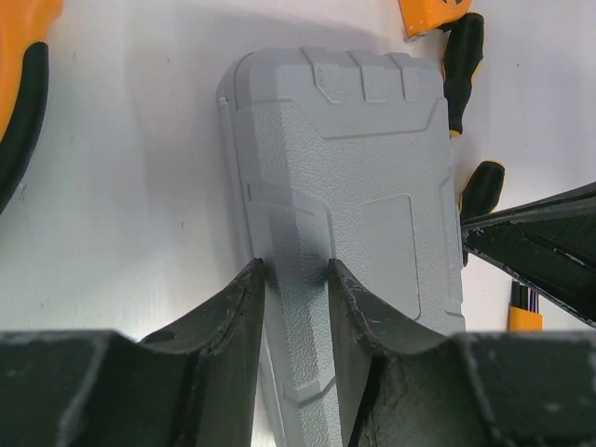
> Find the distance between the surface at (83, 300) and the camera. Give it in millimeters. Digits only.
144
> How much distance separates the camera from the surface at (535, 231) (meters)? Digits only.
0.186
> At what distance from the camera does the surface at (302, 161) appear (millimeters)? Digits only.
142
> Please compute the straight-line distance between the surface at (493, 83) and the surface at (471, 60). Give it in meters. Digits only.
0.070
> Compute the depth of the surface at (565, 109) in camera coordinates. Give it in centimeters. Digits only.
37.2
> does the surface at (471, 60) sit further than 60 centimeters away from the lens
nope
